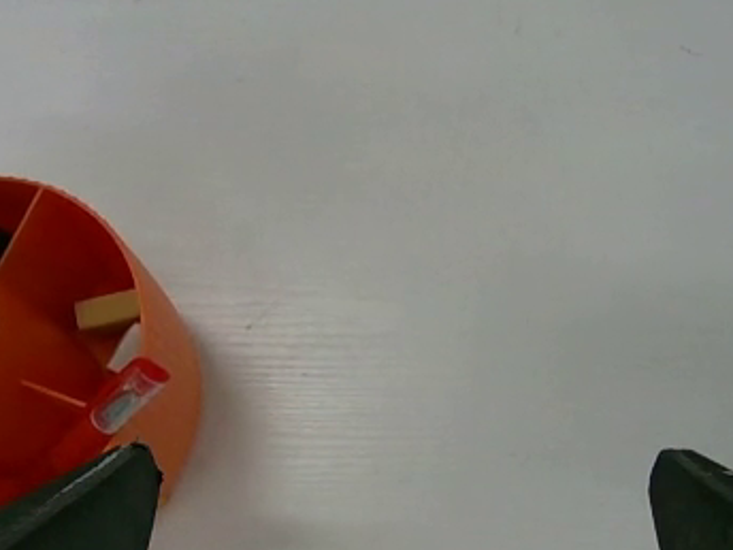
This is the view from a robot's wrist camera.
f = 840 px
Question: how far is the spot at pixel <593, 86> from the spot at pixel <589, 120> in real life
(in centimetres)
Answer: Looks like 2.1 centimetres.

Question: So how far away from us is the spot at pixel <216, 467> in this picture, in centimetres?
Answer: That's 37.3 centimetres.

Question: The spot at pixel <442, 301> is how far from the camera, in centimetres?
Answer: I'd say 39.3 centimetres.

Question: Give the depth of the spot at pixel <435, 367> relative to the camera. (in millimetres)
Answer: Roughly 380 millimetres.

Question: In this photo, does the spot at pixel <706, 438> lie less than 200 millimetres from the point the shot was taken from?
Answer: No.

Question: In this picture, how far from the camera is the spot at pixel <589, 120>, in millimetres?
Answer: The depth is 425 millimetres.

